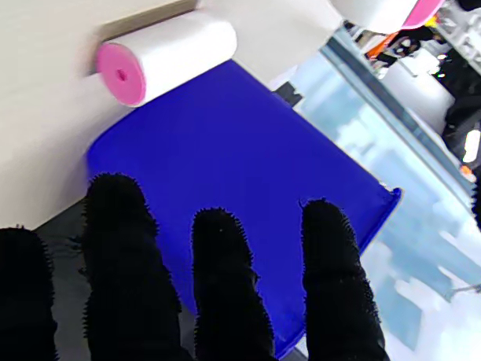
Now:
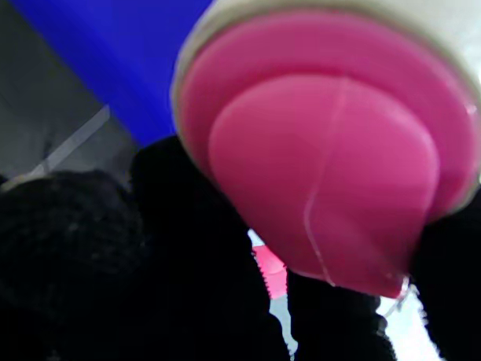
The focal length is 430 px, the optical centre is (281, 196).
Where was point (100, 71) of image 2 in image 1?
[171, 265]
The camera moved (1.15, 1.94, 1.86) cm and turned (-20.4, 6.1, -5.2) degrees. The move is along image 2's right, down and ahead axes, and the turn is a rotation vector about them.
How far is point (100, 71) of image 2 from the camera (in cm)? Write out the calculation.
Same point in image 1: (171, 265)
Lens distortion: small
With the camera's turn undone = (171, 265) rotated by (20.4, -6.1, 5.2) degrees = (120, 97)
Parallax in y = 97 - 71 = 26 px
Pixels from centre = 97 - 196 = -99 px
Depth = (focal length * move down - pixels from centre * move ahead) / parallax = (430 * 1.94 - (-99) * 1.86) / 26 = (834.2 - (-184.14)) / 26 = 1018.34 / 26 = 39.2 cm
